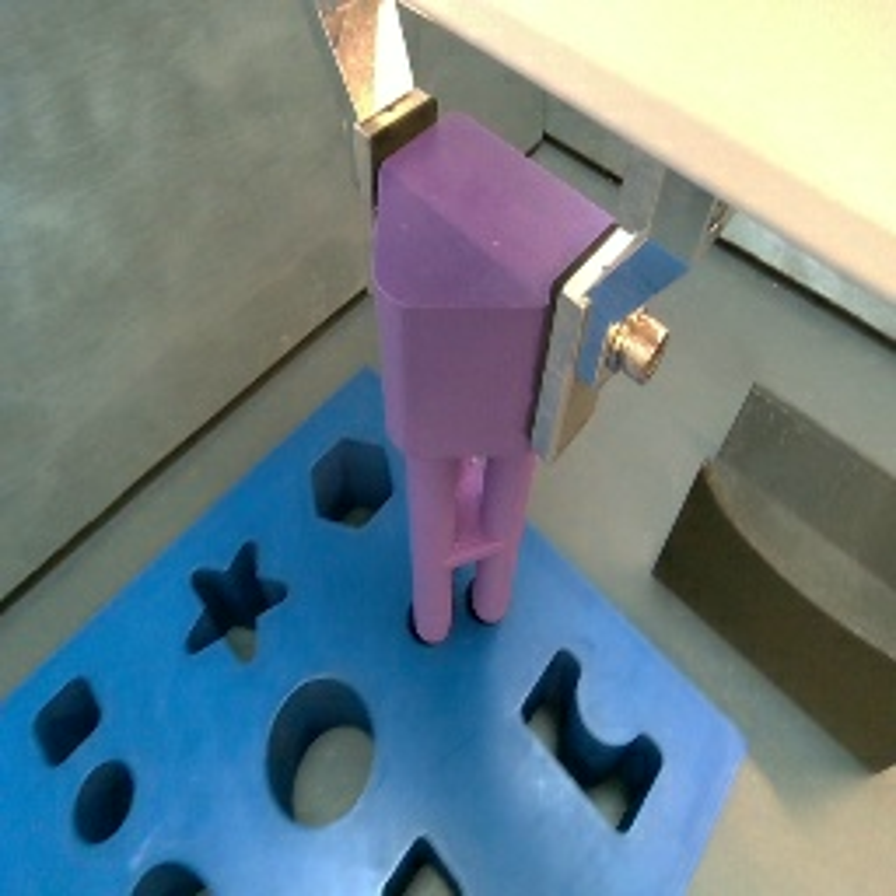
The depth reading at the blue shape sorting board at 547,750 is 9.7 inches.
